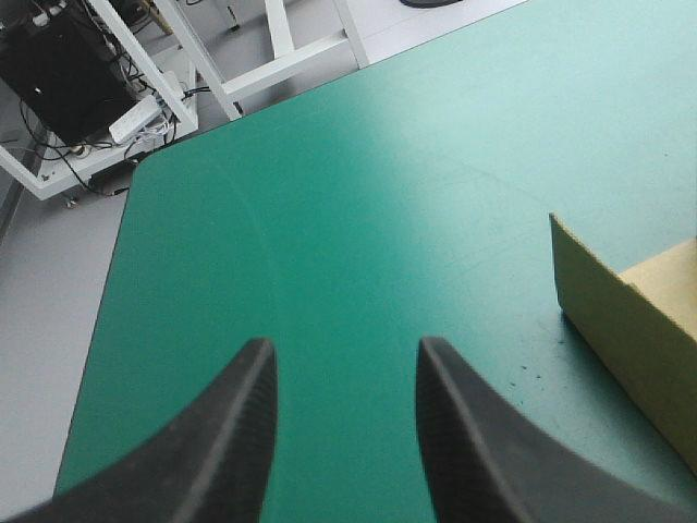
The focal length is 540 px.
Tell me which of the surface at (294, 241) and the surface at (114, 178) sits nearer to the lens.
the surface at (294, 241)
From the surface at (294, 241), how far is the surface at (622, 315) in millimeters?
approximately 316mm
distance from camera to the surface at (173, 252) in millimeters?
approximately 598mm
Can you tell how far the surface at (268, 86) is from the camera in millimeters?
approximately 2909mm
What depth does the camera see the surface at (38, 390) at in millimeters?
approximately 2188mm
